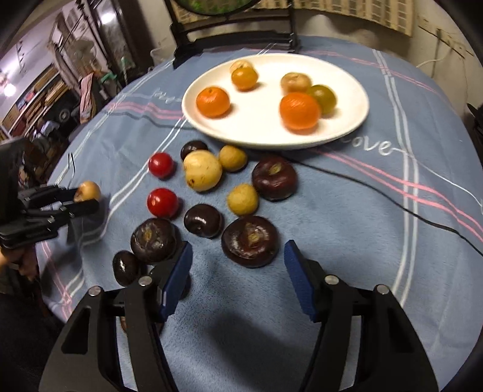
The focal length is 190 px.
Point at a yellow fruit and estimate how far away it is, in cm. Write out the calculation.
Location: (234, 158)
Opposite edges: (219, 154), (245, 164)
Size in the image = √((245 - 219)² + (164 - 154)²) = 28 px
Real size ≈ 2.8 cm
Depth = focal length · real size / size in the image = 190 · 2.8 / 28 = 19.0 cm
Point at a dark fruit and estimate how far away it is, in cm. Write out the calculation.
Location: (250, 238)
Opposite edges: (221, 241), (279, 241)
Size in the image = 279 - 221 = 58 px
Real size ≈ 4.3 cm
Depth = focal length · real size / size in the image = 190 · 4.3 / 58 = 14.1 cm
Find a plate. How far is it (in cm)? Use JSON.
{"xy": [254, 124], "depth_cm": 21.3}
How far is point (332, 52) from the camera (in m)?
0.303
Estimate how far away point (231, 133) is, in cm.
21.0
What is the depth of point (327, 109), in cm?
18.3
